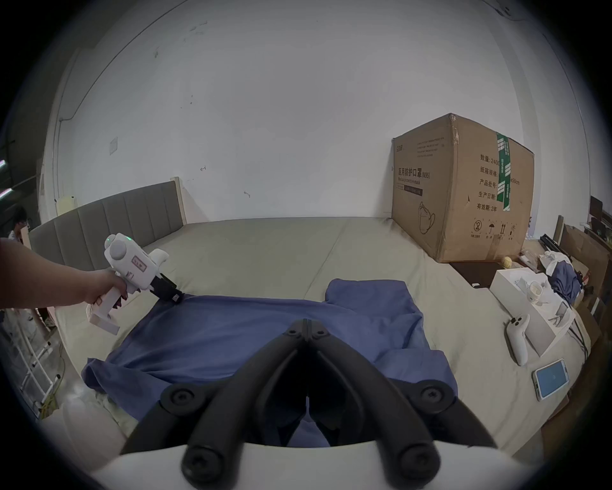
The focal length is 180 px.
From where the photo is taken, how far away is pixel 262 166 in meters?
1.049

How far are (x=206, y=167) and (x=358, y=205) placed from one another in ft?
3.524

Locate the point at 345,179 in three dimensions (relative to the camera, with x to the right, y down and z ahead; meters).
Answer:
(0.238, -0.397, 1.027)

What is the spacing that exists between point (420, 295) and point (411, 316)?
0.108 m

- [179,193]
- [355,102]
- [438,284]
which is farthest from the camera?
[179,193]

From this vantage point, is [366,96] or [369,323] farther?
[366,96]

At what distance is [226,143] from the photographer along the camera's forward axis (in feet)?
3.308

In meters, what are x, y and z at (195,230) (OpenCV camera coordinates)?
(-0.706, -0.093, 1.020)

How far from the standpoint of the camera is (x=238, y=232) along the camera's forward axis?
89.7cm

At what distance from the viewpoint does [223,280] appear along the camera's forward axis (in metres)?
0.477

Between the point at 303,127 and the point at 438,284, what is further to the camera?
the point at 303,127

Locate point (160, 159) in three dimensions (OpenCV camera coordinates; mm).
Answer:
(-1204, -705, 1071)

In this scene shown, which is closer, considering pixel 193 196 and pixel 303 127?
pixel 303 127

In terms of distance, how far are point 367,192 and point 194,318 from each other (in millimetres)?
1059

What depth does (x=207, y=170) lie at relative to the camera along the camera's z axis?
1089 millimetres

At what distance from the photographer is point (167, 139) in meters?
1.003

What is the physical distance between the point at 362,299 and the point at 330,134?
957 mm

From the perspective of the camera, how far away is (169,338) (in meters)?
0.255

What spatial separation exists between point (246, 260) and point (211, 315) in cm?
28.3

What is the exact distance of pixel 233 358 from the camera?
239 mm

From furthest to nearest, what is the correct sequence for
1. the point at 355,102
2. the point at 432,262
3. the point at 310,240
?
the point at 355,102
the point at 310,240
the point at 432,262

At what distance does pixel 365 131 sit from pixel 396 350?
1090mm

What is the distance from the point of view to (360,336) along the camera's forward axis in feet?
0.914
